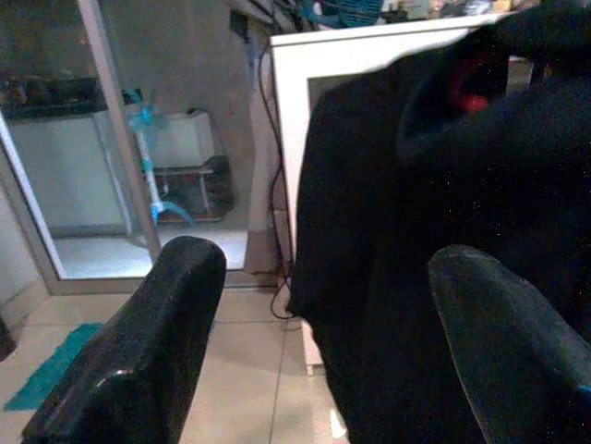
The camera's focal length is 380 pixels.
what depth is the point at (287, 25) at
Estimated at 35.1 inches.
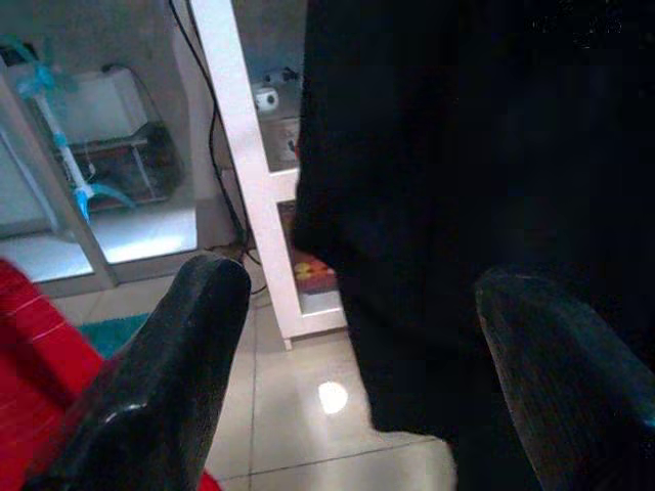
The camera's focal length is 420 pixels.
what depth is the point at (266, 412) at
Estimated at 34.2 inches.
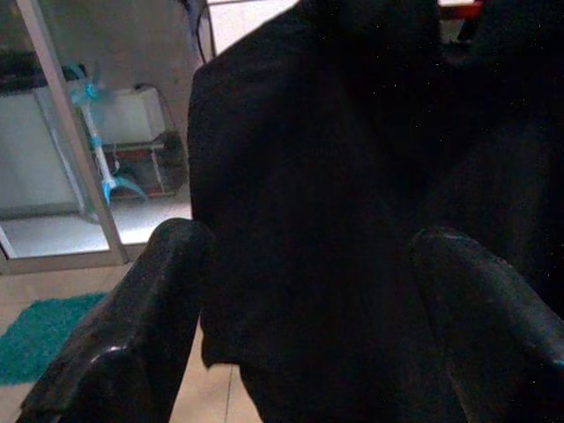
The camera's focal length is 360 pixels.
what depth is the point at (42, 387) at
Estimated at 2.1 inches.
